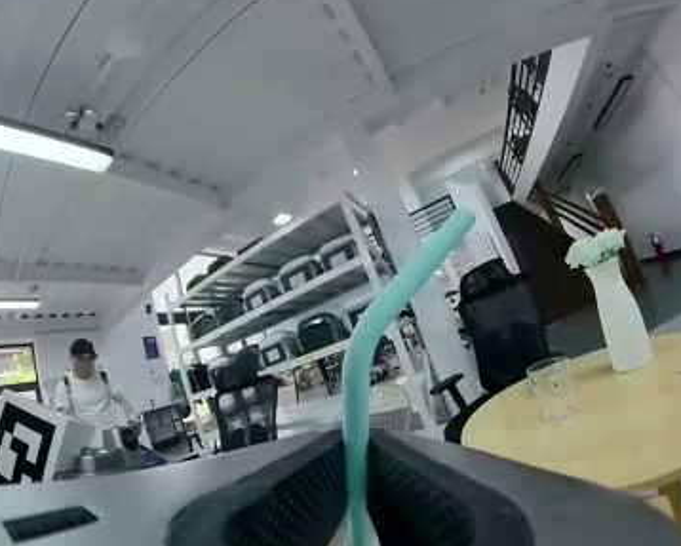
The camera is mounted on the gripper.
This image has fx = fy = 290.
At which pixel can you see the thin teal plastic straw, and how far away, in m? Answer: 358,432, 0.09 m
